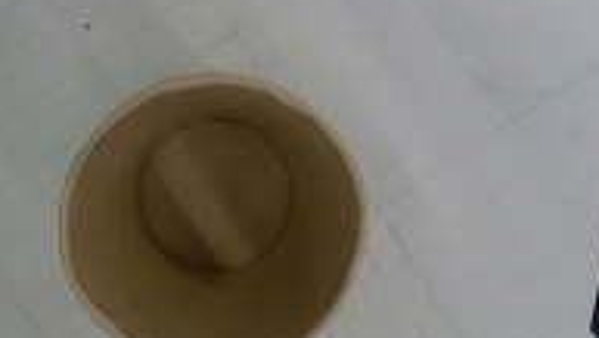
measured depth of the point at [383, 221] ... 24.2cm
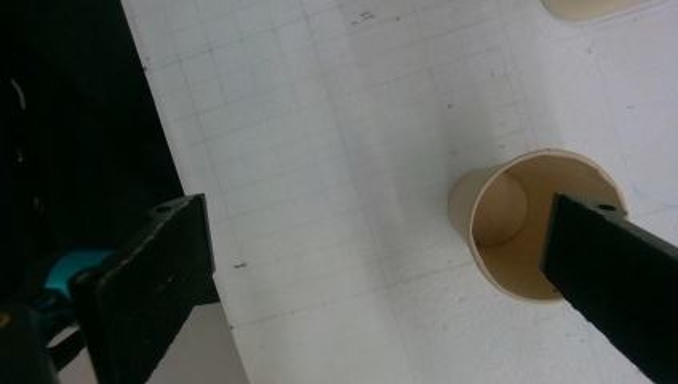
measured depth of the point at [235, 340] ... 25.3cm
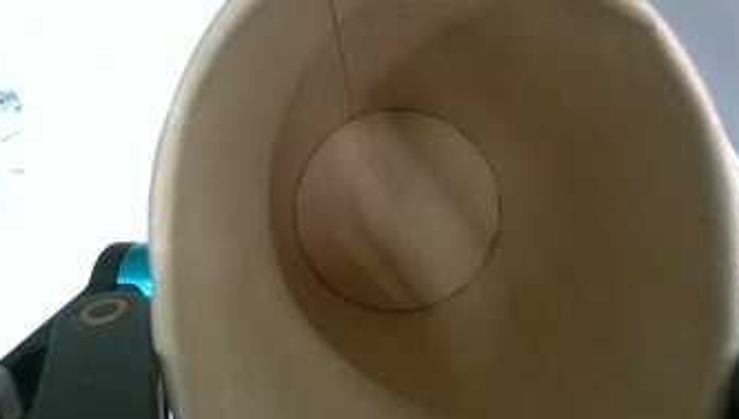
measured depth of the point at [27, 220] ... 35.5cm
